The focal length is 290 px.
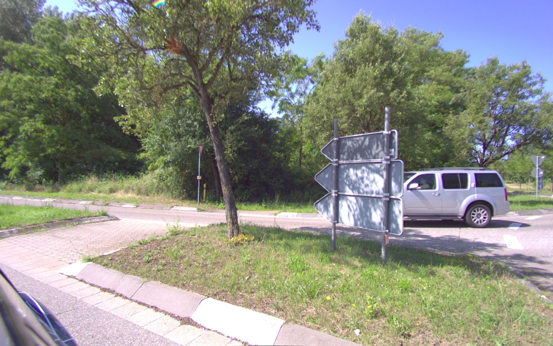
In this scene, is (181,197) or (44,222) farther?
(181,197)

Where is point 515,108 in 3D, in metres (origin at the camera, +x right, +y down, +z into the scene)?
(11.22, -2.83, 13.23)

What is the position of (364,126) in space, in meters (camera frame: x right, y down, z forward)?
(4.06, -1.94, 12.68)

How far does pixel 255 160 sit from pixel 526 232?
453 inches

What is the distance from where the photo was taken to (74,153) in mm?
23859

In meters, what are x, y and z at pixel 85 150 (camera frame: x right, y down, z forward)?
(-17.07, -1.94, 26.20)

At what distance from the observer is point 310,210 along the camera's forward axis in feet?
46.6

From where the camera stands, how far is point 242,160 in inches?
593

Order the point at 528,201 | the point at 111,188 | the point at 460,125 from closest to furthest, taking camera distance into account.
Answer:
the point at 528,201 → the point at 460,125 → the point at 111,188

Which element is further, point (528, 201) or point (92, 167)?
point (92, 167)

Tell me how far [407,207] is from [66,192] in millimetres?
22405

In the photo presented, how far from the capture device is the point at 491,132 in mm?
13223

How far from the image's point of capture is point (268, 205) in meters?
14.6

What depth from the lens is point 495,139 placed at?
14.3 meters

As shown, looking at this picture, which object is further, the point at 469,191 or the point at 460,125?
the point at 460,125

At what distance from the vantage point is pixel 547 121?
12.5 metres

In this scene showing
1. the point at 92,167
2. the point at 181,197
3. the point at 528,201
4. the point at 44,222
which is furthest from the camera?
the point at 92,167

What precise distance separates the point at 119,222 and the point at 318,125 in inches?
357

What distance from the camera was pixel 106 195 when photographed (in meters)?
18.9

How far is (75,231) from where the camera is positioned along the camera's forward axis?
24.0 ft

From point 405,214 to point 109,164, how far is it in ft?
83.2

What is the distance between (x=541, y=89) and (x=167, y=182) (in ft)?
65.4

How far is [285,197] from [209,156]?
204 inches
